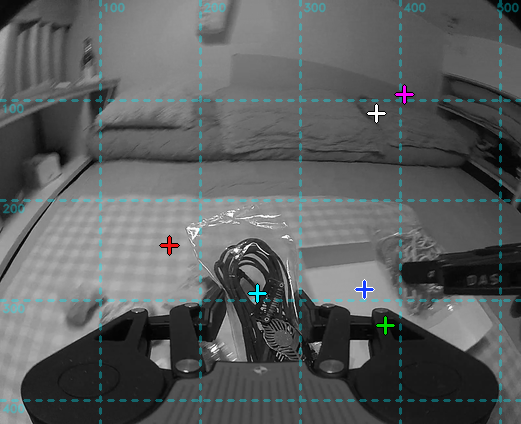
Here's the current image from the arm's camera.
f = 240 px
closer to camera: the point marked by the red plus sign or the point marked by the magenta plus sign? point marked by the red plus sign
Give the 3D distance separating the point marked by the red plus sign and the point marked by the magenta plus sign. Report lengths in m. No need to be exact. 1.60
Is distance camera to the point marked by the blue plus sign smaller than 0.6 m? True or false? true
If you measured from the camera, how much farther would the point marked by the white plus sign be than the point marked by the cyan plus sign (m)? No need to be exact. 0.91
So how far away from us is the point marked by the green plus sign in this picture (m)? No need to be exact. 0.08
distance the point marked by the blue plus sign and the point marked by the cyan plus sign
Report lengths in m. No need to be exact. 0.33
